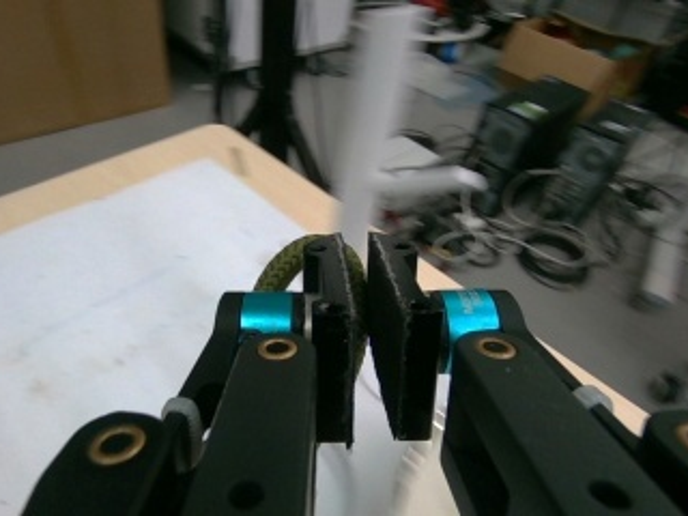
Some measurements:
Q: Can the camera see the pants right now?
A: No.
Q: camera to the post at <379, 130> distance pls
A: Maybe 19cm.
